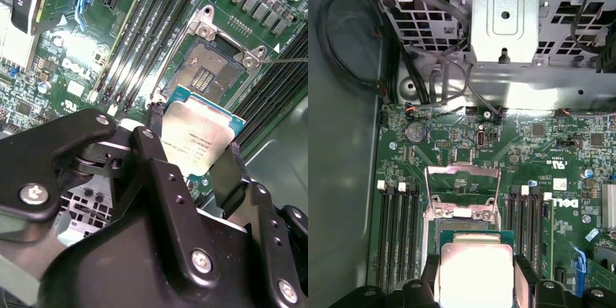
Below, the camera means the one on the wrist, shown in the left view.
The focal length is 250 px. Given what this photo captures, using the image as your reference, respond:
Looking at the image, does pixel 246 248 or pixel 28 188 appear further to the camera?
pixel 246 248

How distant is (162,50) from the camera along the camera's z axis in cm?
21.1

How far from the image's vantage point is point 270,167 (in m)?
0.234

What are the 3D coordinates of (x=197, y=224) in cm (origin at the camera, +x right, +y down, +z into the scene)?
(1.3, 2.0, 7.3)

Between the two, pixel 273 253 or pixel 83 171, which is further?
pixel 83 171

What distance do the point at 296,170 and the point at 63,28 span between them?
0.225 m

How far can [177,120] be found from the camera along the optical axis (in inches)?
5.48

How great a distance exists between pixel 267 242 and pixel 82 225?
0.193 m

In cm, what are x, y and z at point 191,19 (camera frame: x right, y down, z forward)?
(3.0, -10.6, 19.6)

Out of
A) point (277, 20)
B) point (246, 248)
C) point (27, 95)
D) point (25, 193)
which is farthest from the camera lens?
point (27, 95)

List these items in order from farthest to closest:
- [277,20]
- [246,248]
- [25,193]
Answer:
[277,20], [246,248], [25,193]

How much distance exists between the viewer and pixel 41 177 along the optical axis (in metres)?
0.070

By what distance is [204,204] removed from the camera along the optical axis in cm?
31.0

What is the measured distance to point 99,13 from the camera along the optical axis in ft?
0.657

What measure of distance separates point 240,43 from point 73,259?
0.678ft

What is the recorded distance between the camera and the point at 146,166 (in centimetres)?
9.1

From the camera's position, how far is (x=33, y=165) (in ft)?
0.234

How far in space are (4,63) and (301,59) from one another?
25.5 centimetres

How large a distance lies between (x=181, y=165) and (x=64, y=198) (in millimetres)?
210

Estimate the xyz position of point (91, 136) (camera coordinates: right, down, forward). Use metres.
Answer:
(-0.023, -0.007, 0.097)

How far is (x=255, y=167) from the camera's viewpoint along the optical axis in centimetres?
25.4

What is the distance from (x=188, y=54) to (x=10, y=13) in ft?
0.461

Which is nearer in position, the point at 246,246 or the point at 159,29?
the point at 246,246
